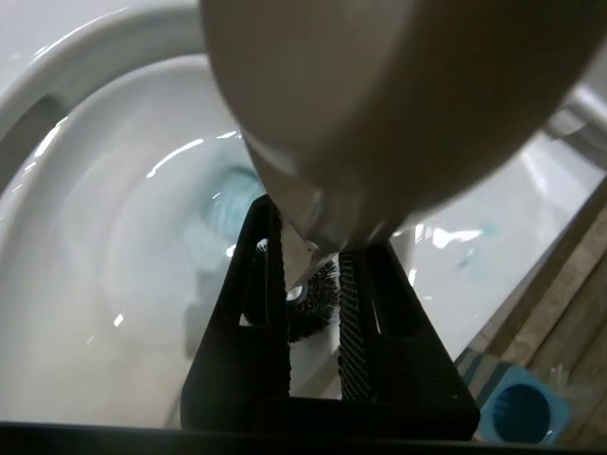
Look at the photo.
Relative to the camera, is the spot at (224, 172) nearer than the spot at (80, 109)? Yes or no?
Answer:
No
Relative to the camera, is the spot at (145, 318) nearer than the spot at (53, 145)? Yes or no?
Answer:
No
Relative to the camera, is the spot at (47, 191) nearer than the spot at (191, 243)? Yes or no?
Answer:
Yes
